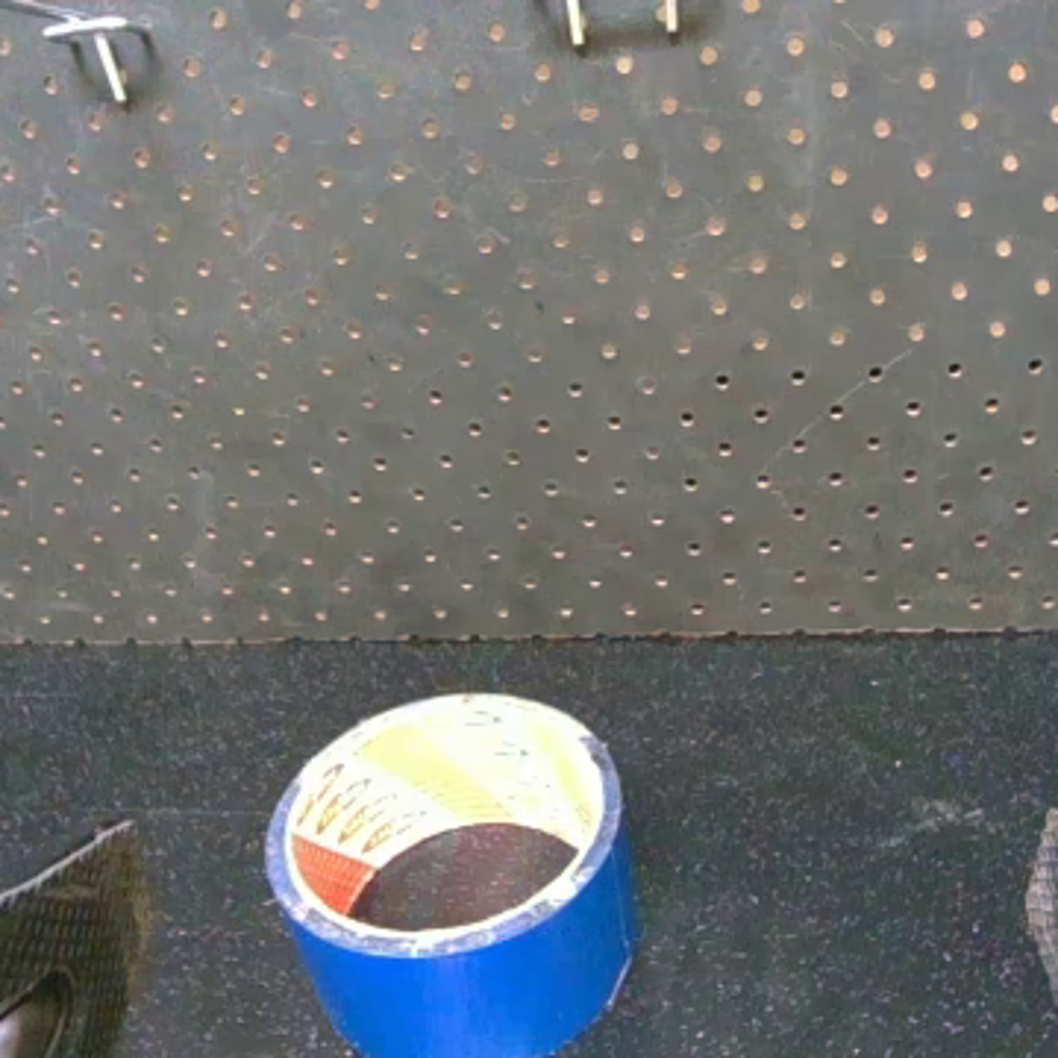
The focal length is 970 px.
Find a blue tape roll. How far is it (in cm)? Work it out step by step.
Pixel: (495, 985)
Edges: (280, 900), (628, 860)
Size in the image = √((628 - 280)² + (900 - 860)²) = 350 px
Physical size ≈ 8.4 cm
Depth = focal length × physical size / size in the image = 970 × 8.4 / 350 = 23.3 cm
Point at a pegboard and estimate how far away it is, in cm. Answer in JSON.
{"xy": [862, 312], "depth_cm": 31.2}
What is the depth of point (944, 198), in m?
0.29
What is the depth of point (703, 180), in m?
0.30
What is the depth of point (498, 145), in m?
0.31
